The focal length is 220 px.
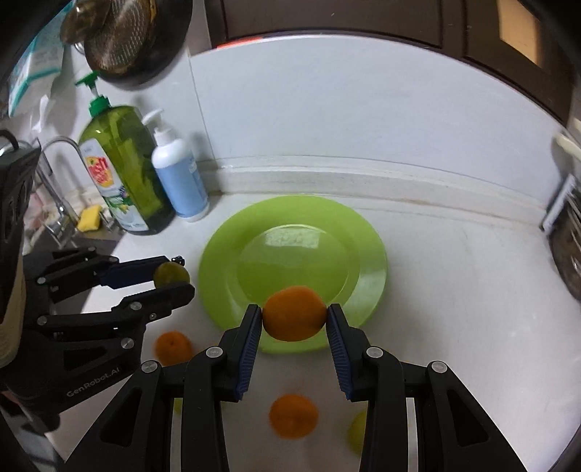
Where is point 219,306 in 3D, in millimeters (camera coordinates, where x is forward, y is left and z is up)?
(222, 77, -61)

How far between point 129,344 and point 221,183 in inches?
13.23

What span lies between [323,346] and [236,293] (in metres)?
0.112

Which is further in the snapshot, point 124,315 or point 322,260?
point 322,260

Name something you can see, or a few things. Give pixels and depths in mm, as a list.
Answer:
- round orange tangerine (294, 314): 109 mm

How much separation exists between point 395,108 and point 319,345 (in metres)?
0.303

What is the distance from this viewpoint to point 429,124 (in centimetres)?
23.8

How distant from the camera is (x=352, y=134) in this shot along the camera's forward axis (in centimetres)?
28.1

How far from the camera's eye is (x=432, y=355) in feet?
0.593

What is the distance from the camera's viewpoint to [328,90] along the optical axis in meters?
0.236

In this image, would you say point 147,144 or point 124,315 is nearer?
point 124,315

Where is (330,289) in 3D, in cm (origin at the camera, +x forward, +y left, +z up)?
(23.8, -4.1, -4.4)

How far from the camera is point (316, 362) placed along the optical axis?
19.4 cm

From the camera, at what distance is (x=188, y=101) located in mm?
260

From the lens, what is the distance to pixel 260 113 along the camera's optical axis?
0.900 feet

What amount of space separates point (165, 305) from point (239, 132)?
281 millimetres

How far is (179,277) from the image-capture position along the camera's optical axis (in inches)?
5.70

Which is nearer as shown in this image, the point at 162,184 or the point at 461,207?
the point at 162,184
